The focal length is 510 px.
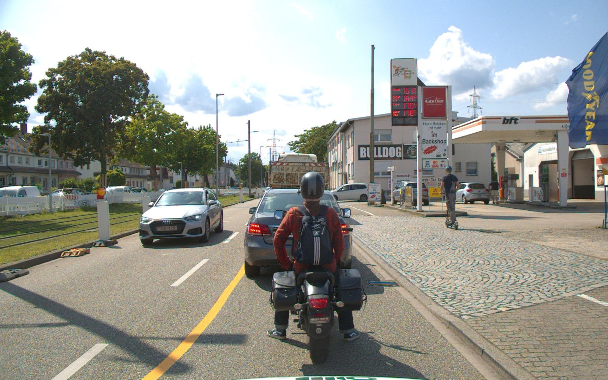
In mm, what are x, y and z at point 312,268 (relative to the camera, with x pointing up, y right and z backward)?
(-733, 34, -4821)

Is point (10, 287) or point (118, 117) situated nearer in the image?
point (10, 287)

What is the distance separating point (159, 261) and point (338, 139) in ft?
182

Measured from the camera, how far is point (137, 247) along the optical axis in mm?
13520

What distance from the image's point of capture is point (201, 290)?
7651 mm

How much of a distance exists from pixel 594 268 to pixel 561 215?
1601cm

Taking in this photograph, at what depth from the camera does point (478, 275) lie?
848 cm

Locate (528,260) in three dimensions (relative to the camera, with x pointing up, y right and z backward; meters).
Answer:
(-1.33, 4.17, -9.73)

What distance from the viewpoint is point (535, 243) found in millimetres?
12492

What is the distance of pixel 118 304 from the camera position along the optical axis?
6.76 meters

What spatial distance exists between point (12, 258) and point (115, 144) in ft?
121

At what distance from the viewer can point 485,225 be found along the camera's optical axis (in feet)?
59.1

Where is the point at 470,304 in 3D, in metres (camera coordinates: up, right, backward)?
(-1.46, 2.11, -6.66)

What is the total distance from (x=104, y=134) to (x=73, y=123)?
161 inches

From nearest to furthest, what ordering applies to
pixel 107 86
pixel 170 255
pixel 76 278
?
1. pixel 76 278
2. pixel 170 255
3. pixel 107 86

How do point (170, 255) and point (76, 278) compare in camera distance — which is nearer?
point (76, 278)

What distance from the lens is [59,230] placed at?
19921 mm

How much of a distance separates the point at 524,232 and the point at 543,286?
820 cm

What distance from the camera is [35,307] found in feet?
22.3

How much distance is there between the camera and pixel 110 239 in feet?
47.0

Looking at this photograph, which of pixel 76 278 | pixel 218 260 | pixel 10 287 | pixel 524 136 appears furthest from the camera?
pixel 524 136

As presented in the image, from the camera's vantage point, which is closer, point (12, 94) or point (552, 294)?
point (552, 294)

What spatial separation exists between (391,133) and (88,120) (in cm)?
2719
